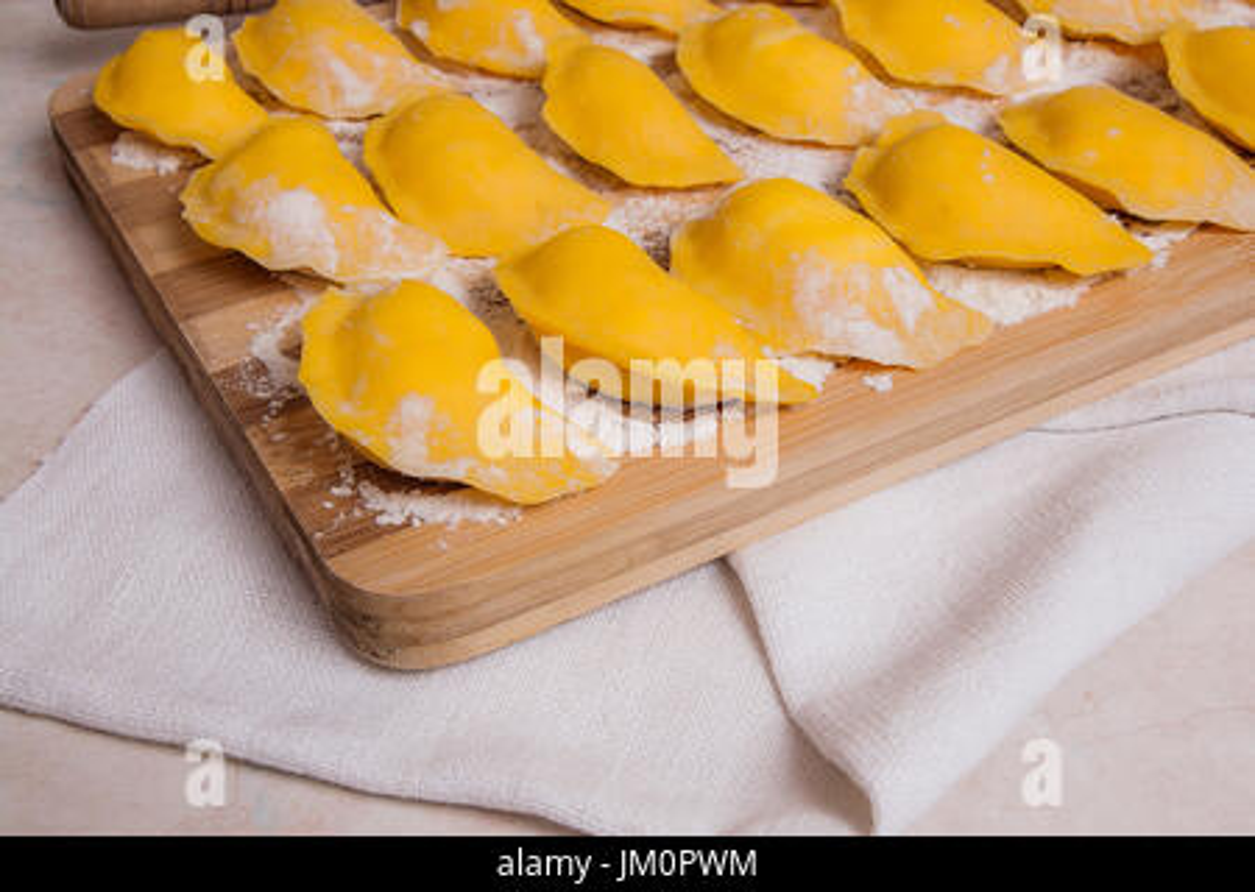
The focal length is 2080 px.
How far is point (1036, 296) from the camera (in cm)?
53.6
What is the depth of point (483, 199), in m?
0.551
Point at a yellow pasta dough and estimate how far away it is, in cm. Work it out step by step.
Location: (637, 319)
Edges: (506, 260), (807, 400)
Size in pixels = √((807 - 506)² + (400 - 260)²) = 332 px
Physical size ≈ 8.0 cm
Depth = focal length · physical size / size in pixels = 2080 · 8.0 / 332 = 50.1 cm
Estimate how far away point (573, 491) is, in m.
0.478
